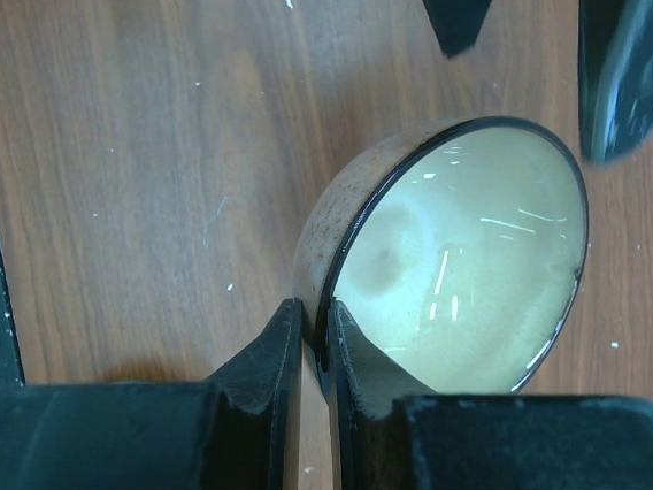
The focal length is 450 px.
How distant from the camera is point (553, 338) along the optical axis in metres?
0.201

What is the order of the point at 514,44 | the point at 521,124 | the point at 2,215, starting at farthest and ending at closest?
the point at 514,44 → the point at 2,215 → the point at 521,124

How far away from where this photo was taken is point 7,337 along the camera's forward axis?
1.071ft

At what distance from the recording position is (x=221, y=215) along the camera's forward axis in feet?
1.110

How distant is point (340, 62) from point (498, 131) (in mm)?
210

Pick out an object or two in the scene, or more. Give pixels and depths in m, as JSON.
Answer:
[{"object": "cream-tan bowl", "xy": [460, 260], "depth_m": 0.203}]

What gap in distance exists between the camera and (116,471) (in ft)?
0.099

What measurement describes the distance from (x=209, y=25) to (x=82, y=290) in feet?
0.706

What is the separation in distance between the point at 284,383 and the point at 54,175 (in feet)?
1.037

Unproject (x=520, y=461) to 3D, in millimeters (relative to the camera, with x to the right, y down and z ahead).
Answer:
(13, 15, 31)

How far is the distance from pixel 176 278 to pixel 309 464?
0.606ft

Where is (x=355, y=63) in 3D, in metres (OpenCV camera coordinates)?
(0.022, -0.135, 0.340)

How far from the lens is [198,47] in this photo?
32.6cm

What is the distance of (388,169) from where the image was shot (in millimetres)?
134

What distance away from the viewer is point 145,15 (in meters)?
0.319

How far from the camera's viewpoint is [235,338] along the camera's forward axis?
34.8 cm

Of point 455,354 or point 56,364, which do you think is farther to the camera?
point 56,364
